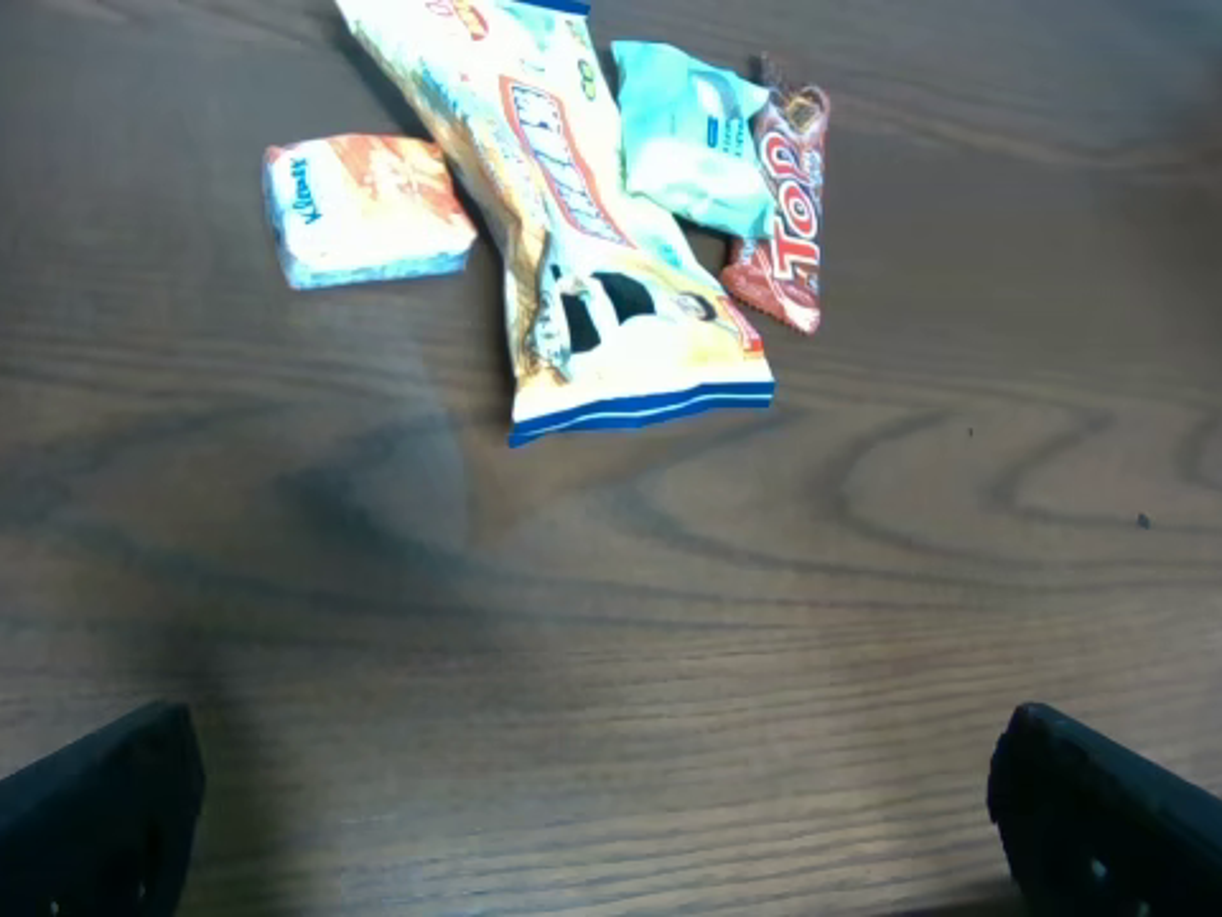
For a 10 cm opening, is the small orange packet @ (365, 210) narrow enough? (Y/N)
Y
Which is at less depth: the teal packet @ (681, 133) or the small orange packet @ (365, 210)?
small orange packet
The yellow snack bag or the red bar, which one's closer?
yellow snack bag
